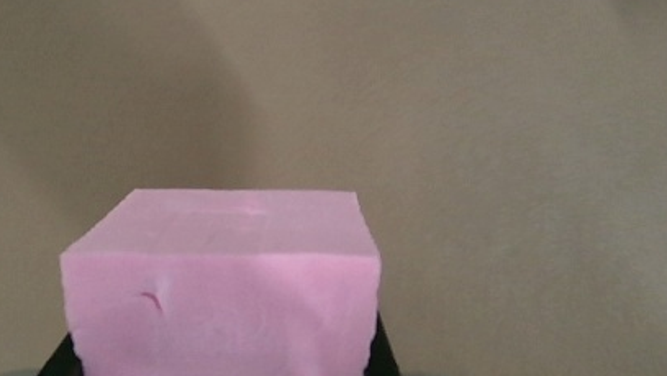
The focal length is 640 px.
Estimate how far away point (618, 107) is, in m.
0.249
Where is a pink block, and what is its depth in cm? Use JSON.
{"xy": [223, 306], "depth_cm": 12.2}
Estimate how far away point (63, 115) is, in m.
0.255
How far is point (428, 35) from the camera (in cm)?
24.8
